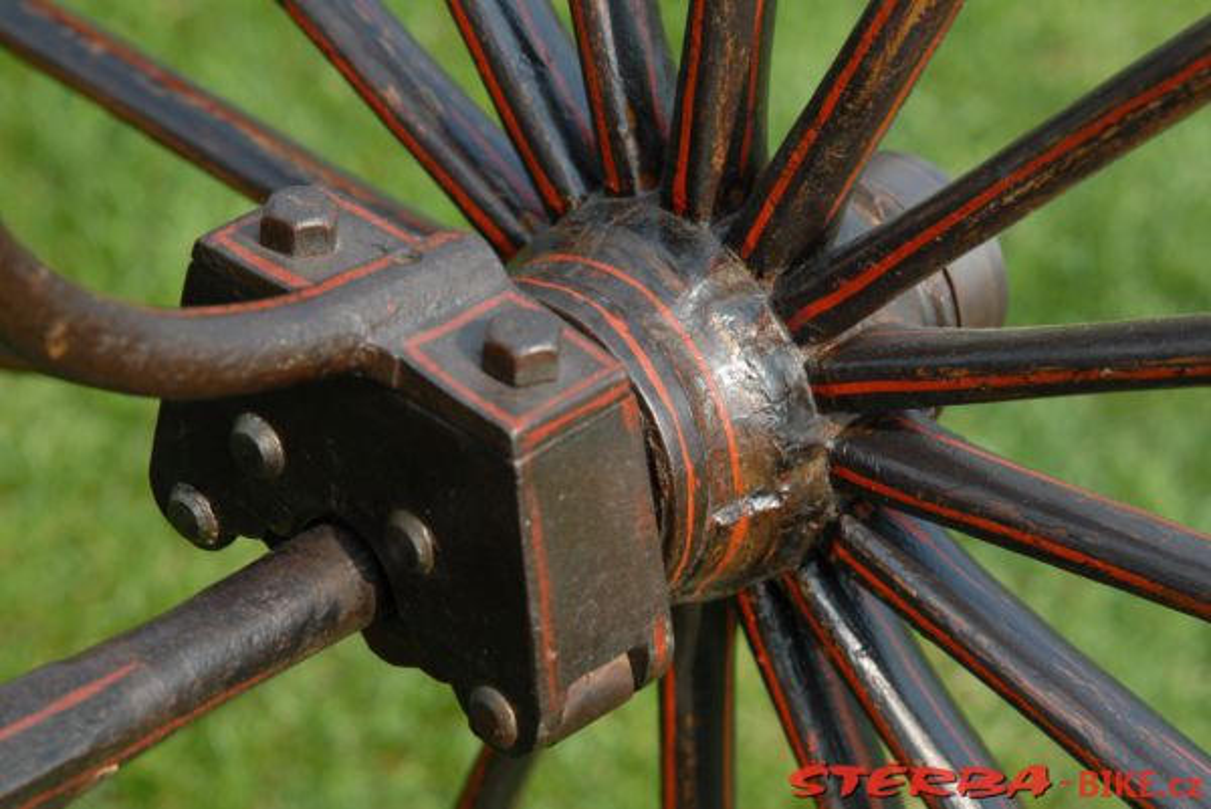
Question: How far is the surface at (265,146) beyond the surface at (517,475) as seen from the camera? I need it in centimeters.
Answer: 18.3

Question: How far is the hex nut @ (523,348) located from the surface at (265,592)? I need it in centimeters.
Answer: 7.7

Question: Please report the distance between the lens and the bolt @ (299,222). I need it in centimeters.
Answer: 66.6

Question: What is the distance between the camera and the hex nut @ (523,348)? I need it in centimeters.
Answer: 64.0

